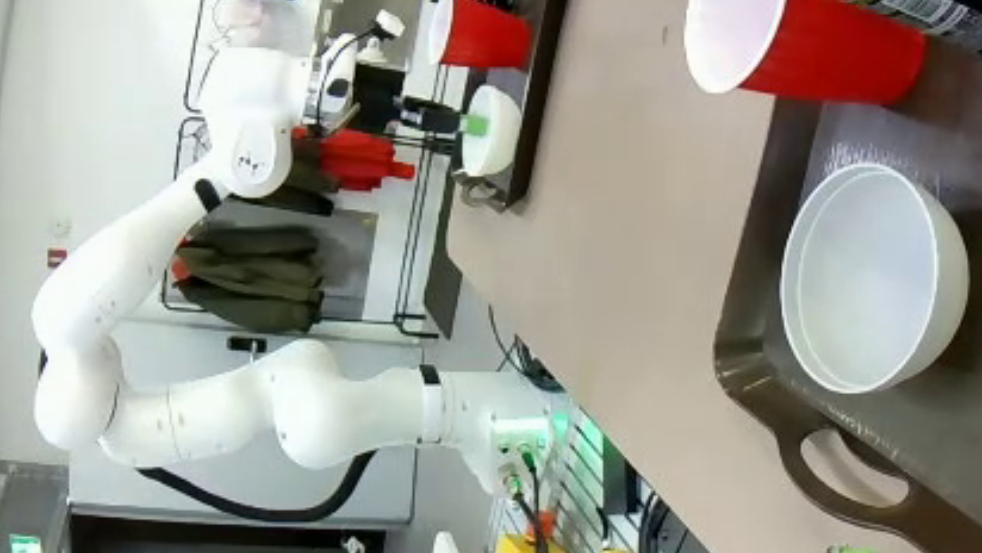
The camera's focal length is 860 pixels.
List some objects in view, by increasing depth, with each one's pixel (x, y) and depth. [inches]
white bowl: [873, 289]; 17.6 in
white bowl: [492, 153]; 40.4 in

